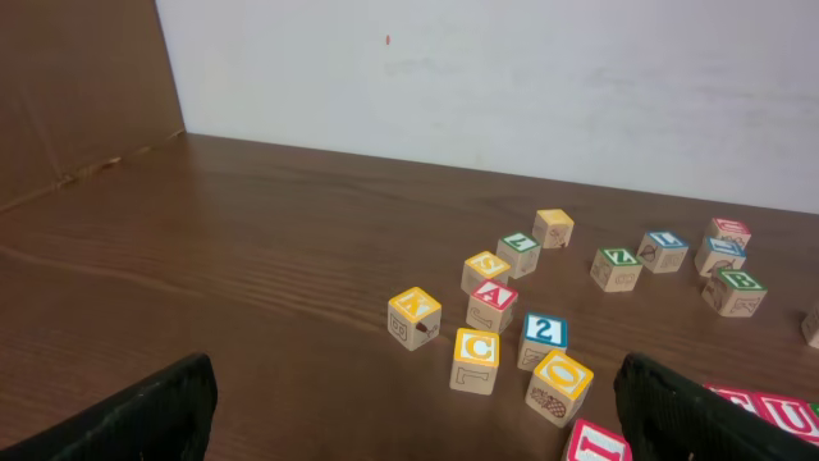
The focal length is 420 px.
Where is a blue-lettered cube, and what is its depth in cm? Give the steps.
Pixel: (544, 334)
Edges: (520, 339), (566, 348)
Apparent span = √((566 - 520)² + (348 - 339)²) = 47 px
True span ≈ 3.1 cm
Depth = focal length × true span / apparent span = 420 × 3.1 / 47 = 27.7 cm
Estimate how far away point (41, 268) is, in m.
0.375
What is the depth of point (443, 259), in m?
0.417
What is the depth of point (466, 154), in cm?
61.5
